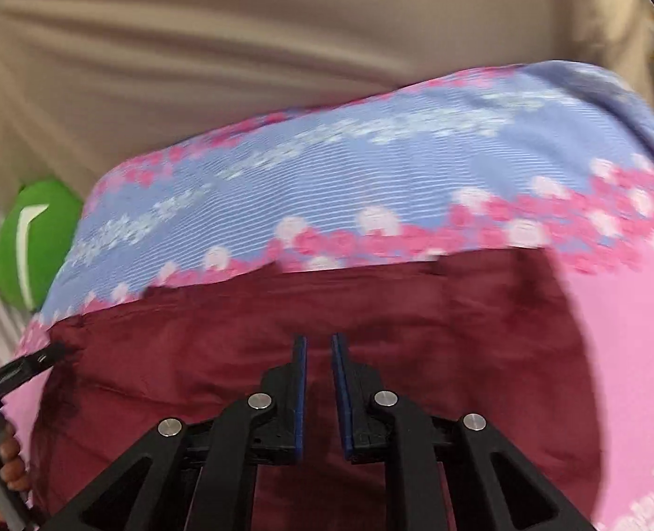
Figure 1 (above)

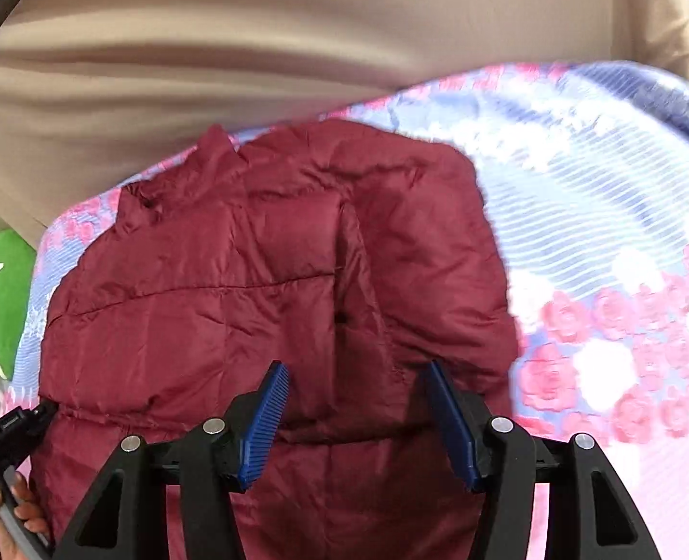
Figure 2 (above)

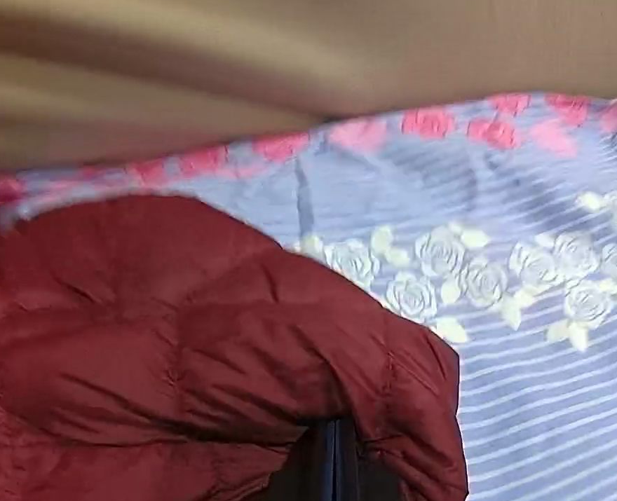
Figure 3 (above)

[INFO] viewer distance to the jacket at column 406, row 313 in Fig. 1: 17.8 cm
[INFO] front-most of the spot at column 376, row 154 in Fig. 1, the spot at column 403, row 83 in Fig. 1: The spot at column 376, row 154 in Fig. 1
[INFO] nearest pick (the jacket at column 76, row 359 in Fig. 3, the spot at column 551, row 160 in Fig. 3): The jacket at column 76, row 359 in Fig. 3
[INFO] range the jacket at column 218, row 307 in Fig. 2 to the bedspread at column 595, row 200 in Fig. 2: 27.6 cm
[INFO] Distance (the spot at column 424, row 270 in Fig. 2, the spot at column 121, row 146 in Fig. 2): 43.9 cm
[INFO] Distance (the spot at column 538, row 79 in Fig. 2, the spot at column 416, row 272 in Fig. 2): 32.6 cm
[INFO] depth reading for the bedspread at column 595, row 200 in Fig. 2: 16.7 cm
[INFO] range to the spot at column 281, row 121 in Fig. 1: 46.2 cm
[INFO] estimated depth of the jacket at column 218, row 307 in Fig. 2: 15.7 cm
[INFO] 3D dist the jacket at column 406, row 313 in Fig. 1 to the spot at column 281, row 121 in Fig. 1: 42.0 cm
